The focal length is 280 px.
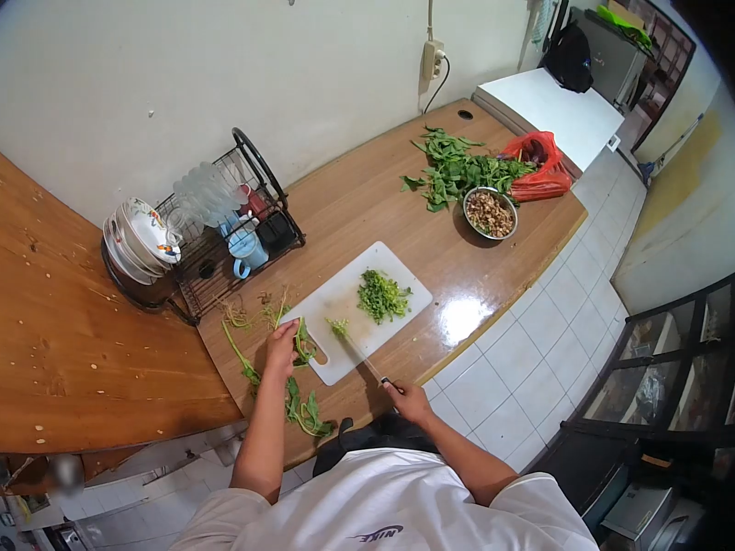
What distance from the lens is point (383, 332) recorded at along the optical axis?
732 millimetres

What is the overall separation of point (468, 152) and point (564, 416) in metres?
1.540

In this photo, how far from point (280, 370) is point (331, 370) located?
0.190m

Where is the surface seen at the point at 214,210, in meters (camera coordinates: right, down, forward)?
(-0.355, -0.157, 0.581)

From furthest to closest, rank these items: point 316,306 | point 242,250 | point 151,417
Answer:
point 316,306 > point 242,250 > point 151,417

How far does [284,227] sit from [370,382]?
0.460 m

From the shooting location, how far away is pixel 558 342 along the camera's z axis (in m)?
1.376

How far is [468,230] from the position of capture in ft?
2.672

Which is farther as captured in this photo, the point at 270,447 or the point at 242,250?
the point at 242,250

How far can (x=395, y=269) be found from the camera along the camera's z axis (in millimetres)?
782

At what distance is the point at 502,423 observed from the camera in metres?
1.249

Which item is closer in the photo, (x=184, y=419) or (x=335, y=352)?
(x=184, y=419)

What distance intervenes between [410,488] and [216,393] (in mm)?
530

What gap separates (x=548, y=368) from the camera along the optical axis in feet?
4.413

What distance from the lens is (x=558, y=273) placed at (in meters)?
1.514

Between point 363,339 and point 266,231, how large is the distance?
0.380 meters

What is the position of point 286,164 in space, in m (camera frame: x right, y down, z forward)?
(-0.249, -0.353, 0.818)

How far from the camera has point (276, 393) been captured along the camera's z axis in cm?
50.5

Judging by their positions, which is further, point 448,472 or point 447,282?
point 447,282

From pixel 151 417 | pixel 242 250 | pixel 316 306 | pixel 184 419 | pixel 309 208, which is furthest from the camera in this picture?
pixel 309 208

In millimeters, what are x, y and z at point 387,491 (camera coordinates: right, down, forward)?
(37, 302, 310)

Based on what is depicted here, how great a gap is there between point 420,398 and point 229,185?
67.9cm

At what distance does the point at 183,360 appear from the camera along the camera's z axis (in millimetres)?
559
